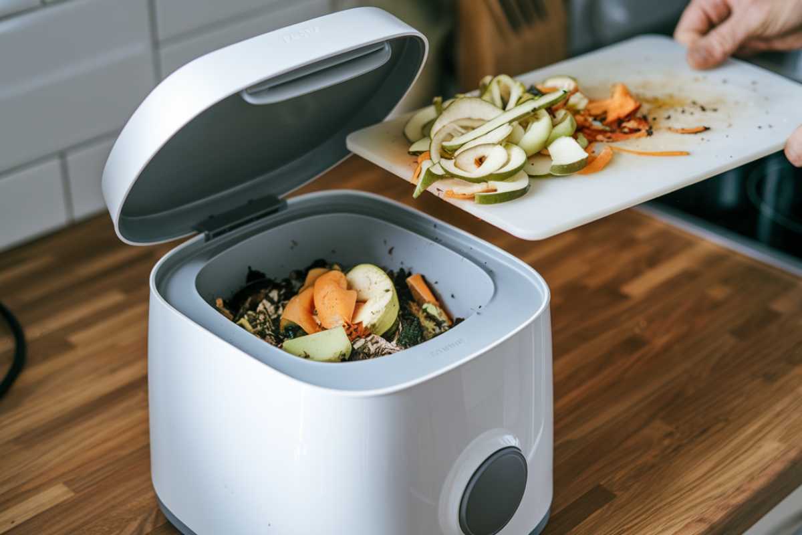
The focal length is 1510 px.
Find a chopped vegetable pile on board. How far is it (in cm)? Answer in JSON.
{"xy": [521, 137], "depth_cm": 108.0}
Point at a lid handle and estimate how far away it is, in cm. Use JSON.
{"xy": [319, 75], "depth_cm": 99.8}
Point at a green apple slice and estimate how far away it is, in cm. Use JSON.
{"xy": [504, 118], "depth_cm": 106.9}
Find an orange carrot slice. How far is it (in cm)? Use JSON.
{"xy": [650, 152], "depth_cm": 107.9}
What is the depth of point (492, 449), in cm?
99.8
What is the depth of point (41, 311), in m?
1.358
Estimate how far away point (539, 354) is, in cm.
101.2
